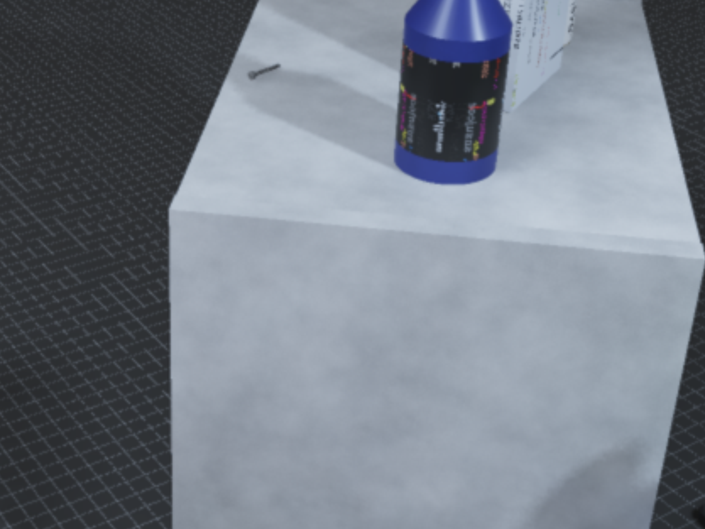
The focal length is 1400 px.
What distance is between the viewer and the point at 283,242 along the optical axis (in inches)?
30.45

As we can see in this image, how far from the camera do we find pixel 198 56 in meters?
1.730

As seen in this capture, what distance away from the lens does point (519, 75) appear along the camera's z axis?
0.894m

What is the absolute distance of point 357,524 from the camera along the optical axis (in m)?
0.873

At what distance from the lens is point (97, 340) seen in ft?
3.913

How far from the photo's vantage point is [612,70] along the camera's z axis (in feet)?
3.181

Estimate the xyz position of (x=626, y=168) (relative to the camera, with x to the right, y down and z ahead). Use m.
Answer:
(0.162, -0.057, 0.843)

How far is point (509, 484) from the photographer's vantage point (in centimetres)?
84.5

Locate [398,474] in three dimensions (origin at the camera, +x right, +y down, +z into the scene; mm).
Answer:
(27, 126, 849)

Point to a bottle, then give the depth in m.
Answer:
(453, 73), 0.776 m

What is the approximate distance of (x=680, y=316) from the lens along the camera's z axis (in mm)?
775

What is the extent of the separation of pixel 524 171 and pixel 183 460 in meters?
0.272
